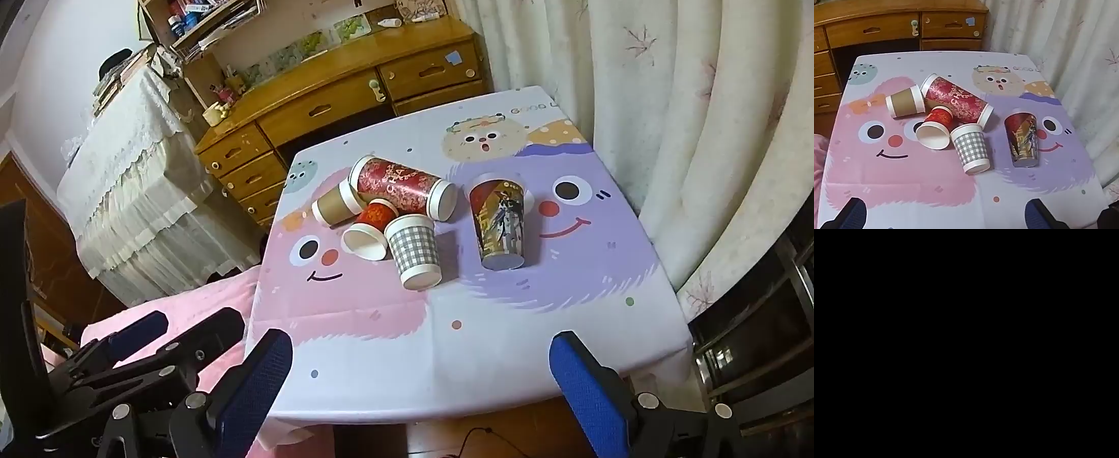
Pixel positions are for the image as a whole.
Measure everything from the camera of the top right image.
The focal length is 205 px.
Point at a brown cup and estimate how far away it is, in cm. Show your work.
Position in the image: (906, 102)
Opposite edges: (902, 90), (909, 115)
Span in the image = sqrt((909 - 902)^2 + (115 - 90)^2) = 26 px
Real span: about 6.4 cm
Distance from the camera = focal length * real span / span in the image = 205 * 6.4 / 26 = 50.5 cm
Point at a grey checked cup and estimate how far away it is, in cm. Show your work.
Position in the image: (971, 147)
Opposite edges: (964, 125), (977, 173)
Span in the image = sqrt((977 - 964)^2 + (173 - 125)^2) = 50 px
Real span: about 10.1 cm
Distance from the camera = focal length * real span / span in the image = 205 * 10.1 / 50 = 41.4 cm
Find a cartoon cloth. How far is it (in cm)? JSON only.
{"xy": [919, 222], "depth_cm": 36.4}
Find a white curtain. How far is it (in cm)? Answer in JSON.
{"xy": [1102, 28], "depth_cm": 35.1}
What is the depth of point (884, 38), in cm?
97.3
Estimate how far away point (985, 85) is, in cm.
62.1
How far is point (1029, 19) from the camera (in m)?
0.671
